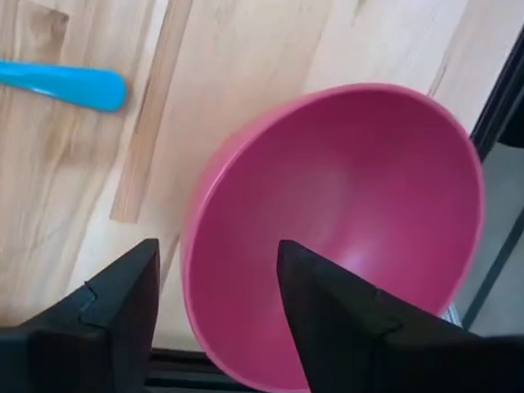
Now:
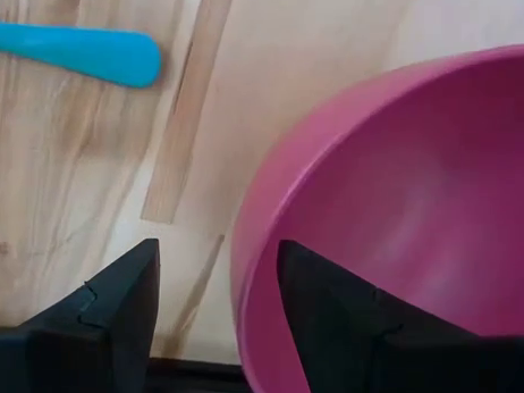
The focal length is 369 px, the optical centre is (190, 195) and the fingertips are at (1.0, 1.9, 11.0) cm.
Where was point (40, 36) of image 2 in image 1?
[29, 72]
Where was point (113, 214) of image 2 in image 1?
[87, 215]
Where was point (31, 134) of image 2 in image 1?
[19, 148]
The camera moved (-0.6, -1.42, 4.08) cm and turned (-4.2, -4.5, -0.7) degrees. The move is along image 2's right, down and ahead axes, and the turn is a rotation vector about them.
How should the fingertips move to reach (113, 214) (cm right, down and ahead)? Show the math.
Same point in image 1: (87, 215)
Lens distortion: small
Without the rotation = (87, 215) rotated by (4.2, 4.5, 0.7) degrees = (118, 187)
Disparity in y = 187 - 214 = -27 px
Pixels from centre = 187 - 195 = -8 px
Depth = (focal length * move down - pixels from centre * move ahead) / disparity = (369 * (-1.42) - (-8) * 4.08) / (-27) = (-523.98 - (-32.64)) / (-27) = -491.34 / (-27) = 18.2 cm
Right of the camera = (x - centre x) * depth / focal length = (113 - 190) * 18.2 / 369 = -3.8 cm
Down from the camera = (y - centre y) * depth / focal length = (214 - 195) * 18.2 / 369 = 0.9 cm
Offset = (right, down, depth) - fingertips = (-3.8, 0.9, 18.2) - (1.0, 1.9, 11.0) = (-4.8, -1.0, 7.2) cm
Between the fingers? no
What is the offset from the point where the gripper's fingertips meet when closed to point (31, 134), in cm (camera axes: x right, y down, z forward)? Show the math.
Same point in image 1: (19, 148)
Lens distortion: small
Without the rotation = (19, 148) rotated by (4.2, 4.5, 0.7) degrees = (52, 120)
Disparity in x = 52 - 31 = 21 px
Pixels from centre = 52 - 190 = -138 px
Depth = (focal length * move right - pixels from centre * move ahead) / disparity = (369 * (-0.6) - (-138) * 4.08) / 21 = (-221.4 - (-563.04)) / 21 = 341.64 / 21 = 16.3 cm
Right of the camera = (x - centre x) * depth / focal length = (31 - 190) * 16.3 / 369 = -7.0 cm
Down from the camera = (y - centre y) * depth / focal length = (134 - 195) * 16.3 / 369 = -2.7 cm
Offset = (right, down, depth) - fingertips = (-7.0, -2.7, 16.3) - (1.0, 1.9, 11.0) = (-8.0, -4.6, 5.3) cm
Between the fingers? no
